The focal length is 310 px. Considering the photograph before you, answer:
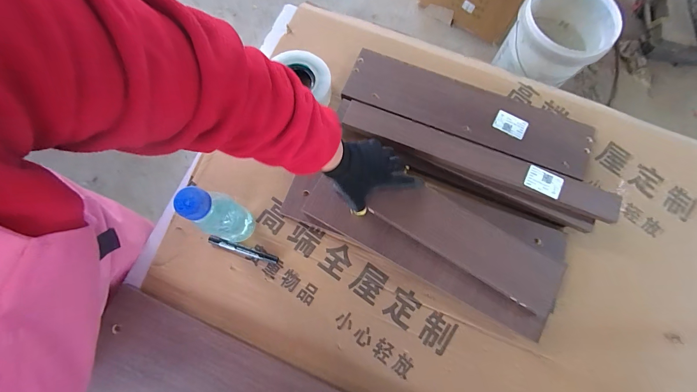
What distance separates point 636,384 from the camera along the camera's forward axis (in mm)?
498

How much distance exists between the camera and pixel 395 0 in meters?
1.473

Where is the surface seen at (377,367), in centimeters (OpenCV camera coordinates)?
(4.8, 28.0, 50.6)

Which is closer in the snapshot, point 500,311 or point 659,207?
point 500,311

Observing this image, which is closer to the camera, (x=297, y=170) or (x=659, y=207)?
(x=297, y=170)

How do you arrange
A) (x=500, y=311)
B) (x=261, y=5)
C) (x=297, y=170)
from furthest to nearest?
(x=261, y=5) > (x=500, y=311) > (x=297, y=170)

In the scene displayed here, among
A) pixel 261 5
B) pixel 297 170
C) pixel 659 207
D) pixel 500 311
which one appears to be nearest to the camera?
pixel 297 170

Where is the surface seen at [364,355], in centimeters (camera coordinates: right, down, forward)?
(2.6, 26.4, 51.0)

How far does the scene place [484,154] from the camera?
1.775ft

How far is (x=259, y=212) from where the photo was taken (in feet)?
1.873

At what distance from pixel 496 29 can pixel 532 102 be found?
3.098 feet

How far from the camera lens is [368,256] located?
552 millimetres

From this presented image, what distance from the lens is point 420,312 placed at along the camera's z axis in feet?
1.740

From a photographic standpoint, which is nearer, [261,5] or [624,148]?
[624,148]

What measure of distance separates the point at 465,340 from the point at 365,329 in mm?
168

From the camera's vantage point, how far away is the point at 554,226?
55.7cm

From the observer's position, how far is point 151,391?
473 mm

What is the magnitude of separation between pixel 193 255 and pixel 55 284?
37.5cm

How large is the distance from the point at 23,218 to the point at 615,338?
74.7cm

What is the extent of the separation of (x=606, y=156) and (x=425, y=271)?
436mm

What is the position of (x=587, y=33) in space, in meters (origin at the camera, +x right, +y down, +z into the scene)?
(0.900, -0.612, 1.164)

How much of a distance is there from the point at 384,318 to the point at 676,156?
66.1cm

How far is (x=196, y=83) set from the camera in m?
0.226
